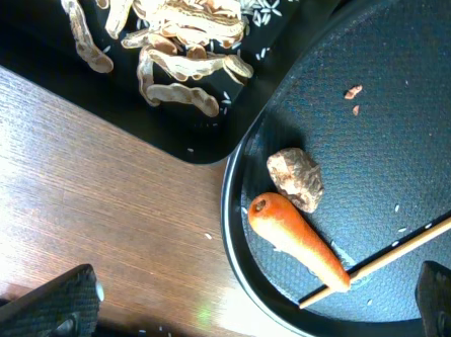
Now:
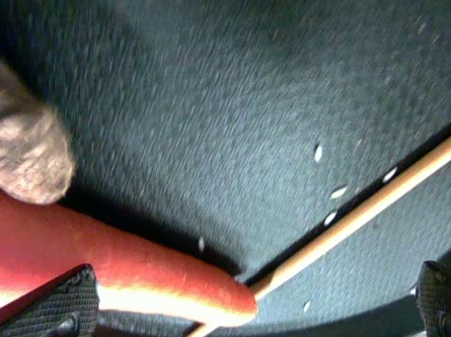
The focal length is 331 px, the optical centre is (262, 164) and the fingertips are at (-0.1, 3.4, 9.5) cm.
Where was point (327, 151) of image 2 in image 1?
[400, 208]
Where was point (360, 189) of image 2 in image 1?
[412, 230]
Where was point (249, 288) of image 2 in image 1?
[348, 275]
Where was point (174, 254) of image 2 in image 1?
[324, 244]
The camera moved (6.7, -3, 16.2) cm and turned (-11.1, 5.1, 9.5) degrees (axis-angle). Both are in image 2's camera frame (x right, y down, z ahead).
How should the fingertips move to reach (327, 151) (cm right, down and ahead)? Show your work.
Match in image 1: (400, 208)
Lens distortion: small, but there's too little parallax to triangulate reliably
Depth by eye ~ 12.6 cm
Right of the camera = (x - centre x) * depth / focal length = (327 - 262) * 12.6 / 331 = 2.5 cm
Down from the camera = (y - centre y) * depth / focal length = (151 - 164) * 12.6 / 331 = -0.5 cm
Offset = (right, down, depth) - fingertips = (2.5, -0.5, 12.6) - (-0.1, 3.4, 9.5) = (2.6, -3.9, 3.1) cm
Between the fingers? no
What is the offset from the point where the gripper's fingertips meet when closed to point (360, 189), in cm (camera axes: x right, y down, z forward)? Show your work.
Match in image 1: (412, 230)
Lens distortion: small
With the camera's turn undone = (412, 230) rotated by (11.1, -5.1, -9.5) degrees = (379, 142)
Parallax in y = 142 - 189 = -47 px
Pixels from centre = 142 - 164 = -22 px
Depth = (focal length * move down - pixels from centre * move ahead) / parallax = (331 * (-3) - (-22) * 16.2) / (-47) = (-993 - (-356.4)) / (-47) = -636.6 / (-47) = 13.5 cm
Right of the camera = (x - centre x) * depth / focal length = (360 - 262) * 13.5 / 331 = 4.0 cm
Down from the camera = (y - centre y) * depth / focal length = (189 - 164) * 13.5 / 331 = 1.0 cm
Offset = (right, down, depth) - fingertips = (4.0, 1.0, 13.5) - (-0.1, 3.4, 9.5) = (4.1, -2.4, 4.0) cm
Between the fingers? no
